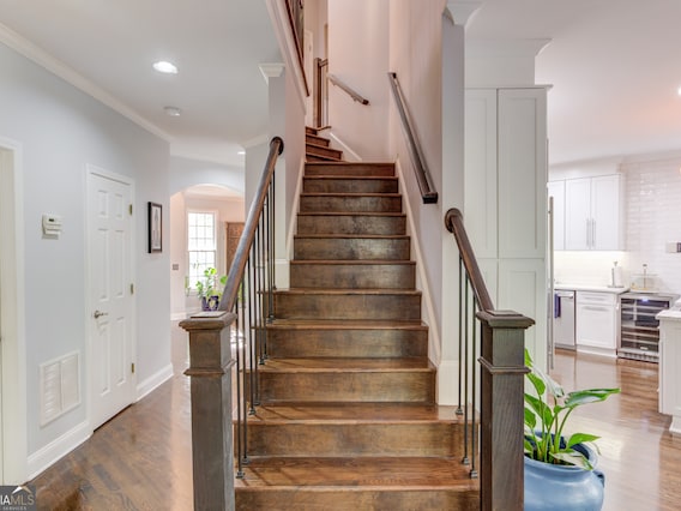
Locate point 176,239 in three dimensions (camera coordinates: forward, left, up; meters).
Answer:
(8.14, 3.46, 0.34)

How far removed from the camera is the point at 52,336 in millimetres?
2644

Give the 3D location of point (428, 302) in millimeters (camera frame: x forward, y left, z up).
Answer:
(2430, -558, -299)

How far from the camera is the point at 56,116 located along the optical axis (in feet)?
8.82

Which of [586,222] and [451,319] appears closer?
[451,319]

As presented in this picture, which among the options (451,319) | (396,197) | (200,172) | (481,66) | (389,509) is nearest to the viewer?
(389,509)

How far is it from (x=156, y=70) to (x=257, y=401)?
2358 mm

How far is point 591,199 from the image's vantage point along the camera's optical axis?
5699mm

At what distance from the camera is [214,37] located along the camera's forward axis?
91.8 inches

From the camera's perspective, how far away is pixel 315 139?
16.1ft

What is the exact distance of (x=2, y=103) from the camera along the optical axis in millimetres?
2253

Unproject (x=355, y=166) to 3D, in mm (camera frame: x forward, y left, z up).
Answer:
(4108, -161, 956)

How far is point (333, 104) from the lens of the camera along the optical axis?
5.68 meters

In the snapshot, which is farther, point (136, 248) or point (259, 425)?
point (136, 248)

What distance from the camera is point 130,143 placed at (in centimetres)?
362

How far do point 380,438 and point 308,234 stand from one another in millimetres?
1829

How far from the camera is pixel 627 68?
9.39 ft

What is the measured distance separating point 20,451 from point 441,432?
2.53 meters

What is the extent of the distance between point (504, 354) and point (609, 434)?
7.99 ft

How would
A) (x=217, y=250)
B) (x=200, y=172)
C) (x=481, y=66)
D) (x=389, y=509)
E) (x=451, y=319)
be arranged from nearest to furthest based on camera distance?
(x=389, y=509) → (x=451, y=319) → (x=481, y=66) → (x=200, y=172) → (x=217, y=250)

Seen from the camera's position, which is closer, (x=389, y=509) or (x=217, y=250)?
(x=389, y=509)

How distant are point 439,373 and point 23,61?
10.2 feet

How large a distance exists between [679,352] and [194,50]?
4.24 meters
